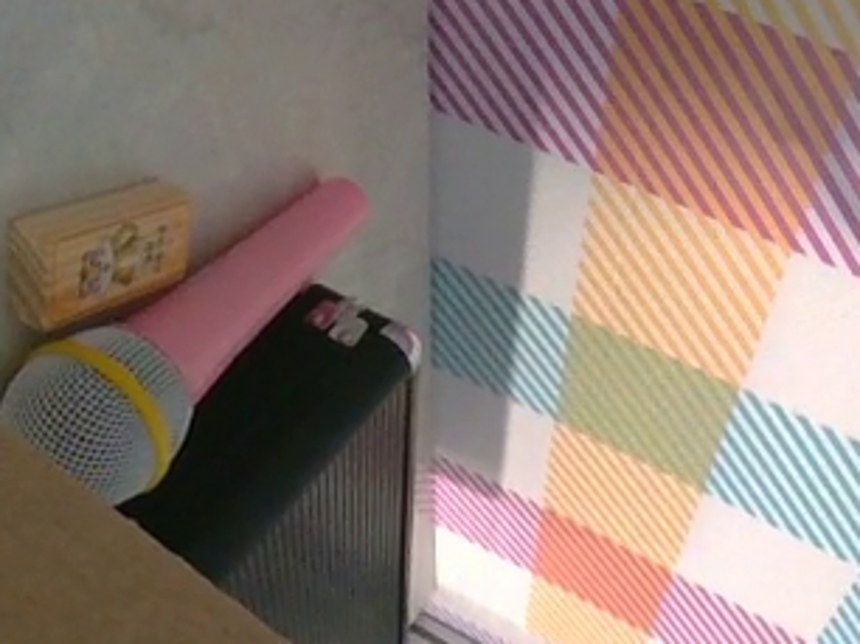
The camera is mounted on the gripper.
The distance between the camera and the pink toy microphone comes out to 34.4 centimetres.
Along the camera's viewing axis, the small wooden block is 31.5 centimetres out.
The width of the small wooden block is 3.2 centimetres.
